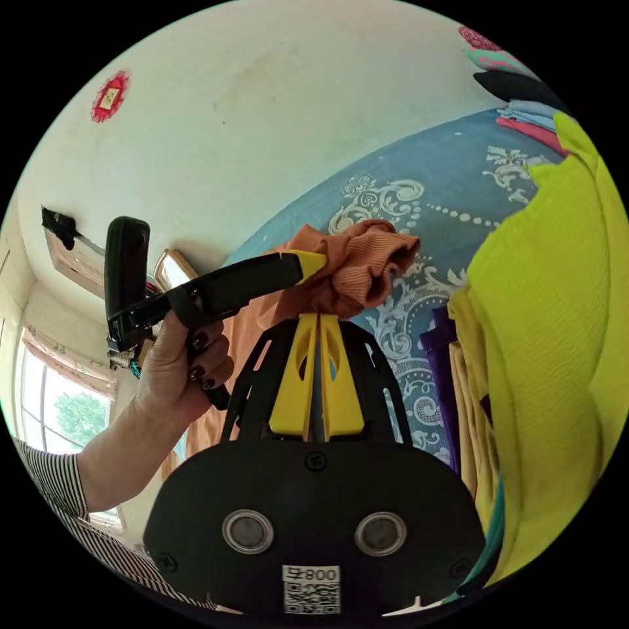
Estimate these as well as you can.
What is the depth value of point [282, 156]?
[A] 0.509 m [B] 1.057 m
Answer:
A
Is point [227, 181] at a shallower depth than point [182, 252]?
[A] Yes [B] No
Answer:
A
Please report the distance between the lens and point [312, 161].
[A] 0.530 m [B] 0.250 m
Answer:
A
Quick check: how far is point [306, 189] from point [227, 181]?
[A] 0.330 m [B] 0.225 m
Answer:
A
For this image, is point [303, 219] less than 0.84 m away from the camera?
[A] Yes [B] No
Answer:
A
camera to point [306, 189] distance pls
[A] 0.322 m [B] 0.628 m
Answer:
B
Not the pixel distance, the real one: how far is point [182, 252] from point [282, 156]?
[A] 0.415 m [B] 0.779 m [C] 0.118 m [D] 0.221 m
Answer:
B
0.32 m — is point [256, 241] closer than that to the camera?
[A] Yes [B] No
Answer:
B
